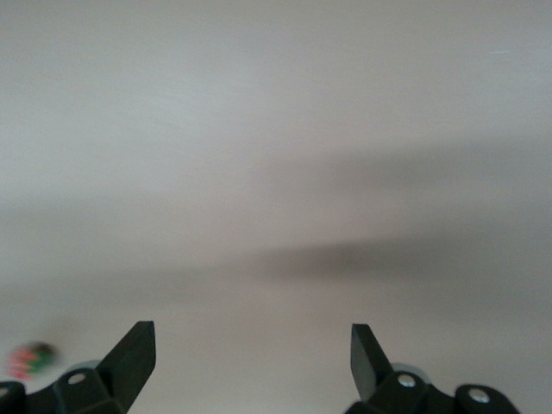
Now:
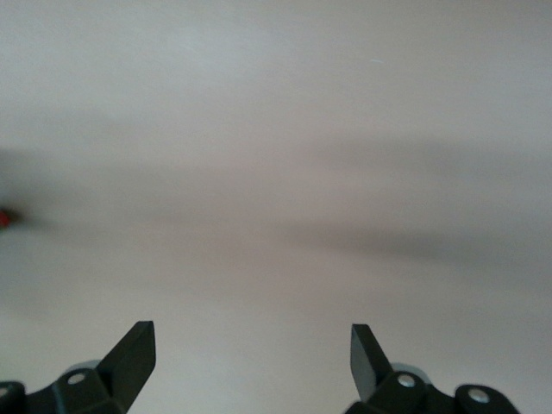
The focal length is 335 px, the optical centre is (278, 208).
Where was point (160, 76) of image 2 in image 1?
[209, 123]
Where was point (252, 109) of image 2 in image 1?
[335, 143]
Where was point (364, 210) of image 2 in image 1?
[501, 244]
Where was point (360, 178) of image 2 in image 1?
[490, 205]
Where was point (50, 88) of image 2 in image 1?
[68, 165]
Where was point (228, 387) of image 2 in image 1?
out of view
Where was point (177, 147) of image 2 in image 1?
[240, 208]
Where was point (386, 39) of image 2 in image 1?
[503, 20]
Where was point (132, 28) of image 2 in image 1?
[166, 72]
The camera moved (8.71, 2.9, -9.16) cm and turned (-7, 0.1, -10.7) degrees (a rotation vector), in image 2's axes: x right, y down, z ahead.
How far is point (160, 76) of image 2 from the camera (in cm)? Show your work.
Same point in image 1: (209, 123)
Lens distortion: small
Corrected for the turn = (209, 123) rotated by (7, -0.1, 10.7) degrees = (227, 66)
Shift in x = 227 - 160 = 67 px
Pixels from centre = 227 - 278 = -51 px
Depth = (focal length * move right - pixels from centre * move ahead) / shift = (335 * 8.71 - (-51) * (-9.16)) / 67 = (2917.85 - 467.16) / 67 = 2450.69 / 67 = 36.6 cm
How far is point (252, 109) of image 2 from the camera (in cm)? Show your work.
Same point in image 1: (335, 143)
Lens distortion: small
Corrected for the turn = (335, 143) rotated by (7, -0.1, 10.7) degrees = (351, 112)
Shift in x = 351 - 252 = 99 px
Pixels from centre = 351 - 278 = 73 px
Depth = (focal length * move right - pixels from centre * move ahead) / shift = (335 * 8.71 - 73 * (-9.16)) / 99 = (2917.85 - (-668.68)) / 99 = 3586.53 / 99 = 36.2 cm
